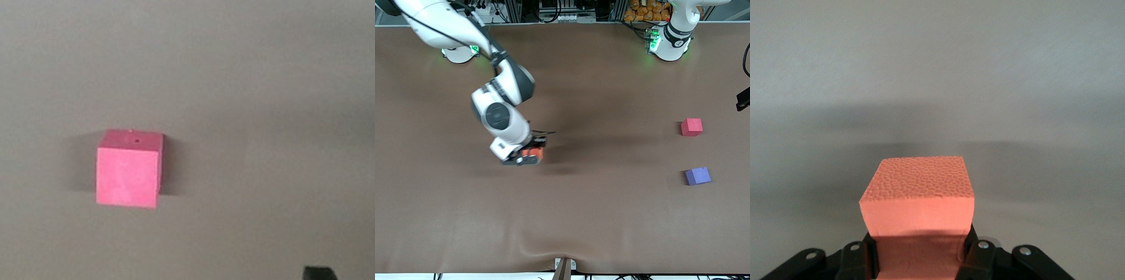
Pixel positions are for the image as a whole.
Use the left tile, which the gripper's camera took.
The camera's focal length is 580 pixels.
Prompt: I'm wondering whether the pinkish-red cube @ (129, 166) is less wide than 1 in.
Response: No.

